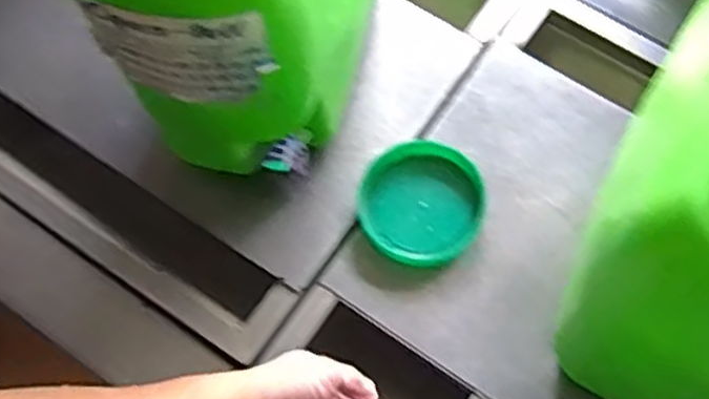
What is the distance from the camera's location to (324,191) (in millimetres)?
818

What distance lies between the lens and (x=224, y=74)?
595 millimetres

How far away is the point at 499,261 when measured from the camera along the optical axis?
2.513 ft

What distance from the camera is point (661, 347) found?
483 millimetres

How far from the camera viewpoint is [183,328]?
0.785 metres

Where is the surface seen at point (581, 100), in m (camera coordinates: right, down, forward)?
(0.254, -0.111, 0.860)

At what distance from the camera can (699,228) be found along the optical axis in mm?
363

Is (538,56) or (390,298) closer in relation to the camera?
(390,298)

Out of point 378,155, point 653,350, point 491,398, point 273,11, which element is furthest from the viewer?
point 378,155

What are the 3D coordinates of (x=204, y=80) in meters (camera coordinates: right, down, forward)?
(-0.112, -0.090, 0.605)

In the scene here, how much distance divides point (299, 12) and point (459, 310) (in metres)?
0.334

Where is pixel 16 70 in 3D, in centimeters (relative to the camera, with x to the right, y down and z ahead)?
(-40.7, -15.6, 99.5)

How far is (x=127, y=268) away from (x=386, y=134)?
289 millimetres

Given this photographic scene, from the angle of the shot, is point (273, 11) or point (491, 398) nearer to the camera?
point (273, 11)

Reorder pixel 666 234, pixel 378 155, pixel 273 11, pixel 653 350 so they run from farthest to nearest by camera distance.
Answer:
pixel 378 155
pixel 273 11
pixel 653 350
pixel 666 234

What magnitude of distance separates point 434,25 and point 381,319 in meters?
0.331

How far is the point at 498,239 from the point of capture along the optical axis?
2.537ft

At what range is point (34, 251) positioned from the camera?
2.583 feet

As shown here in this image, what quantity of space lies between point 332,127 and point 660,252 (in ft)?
1.462

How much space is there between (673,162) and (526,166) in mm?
384

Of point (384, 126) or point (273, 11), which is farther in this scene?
point (384, 126)

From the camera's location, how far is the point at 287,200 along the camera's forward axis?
0.823 m

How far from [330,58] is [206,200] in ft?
0.747
